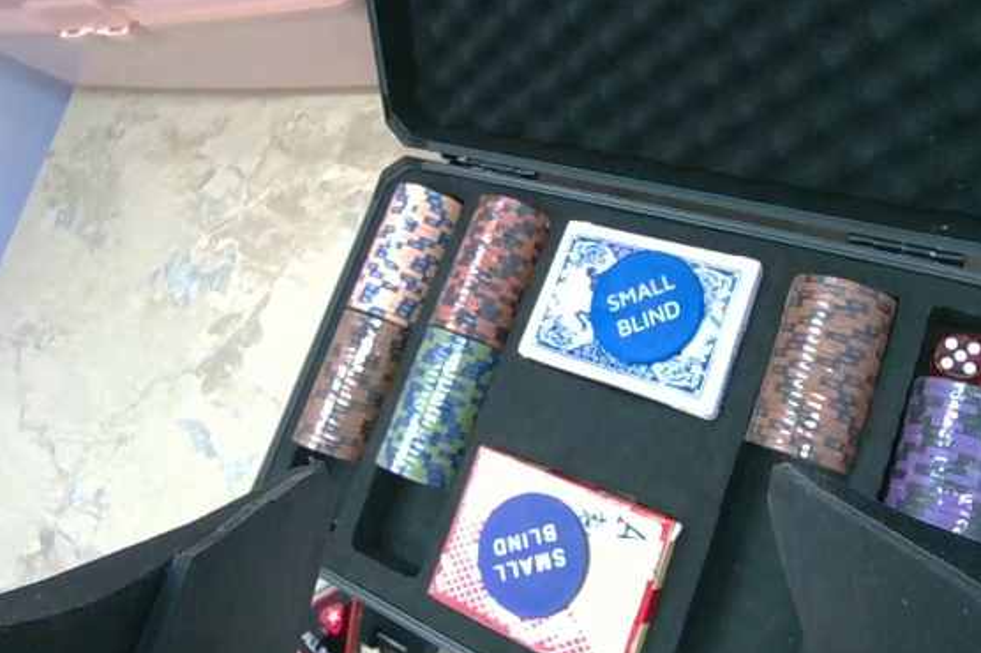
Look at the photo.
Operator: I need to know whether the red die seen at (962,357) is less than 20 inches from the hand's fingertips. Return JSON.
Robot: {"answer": true}
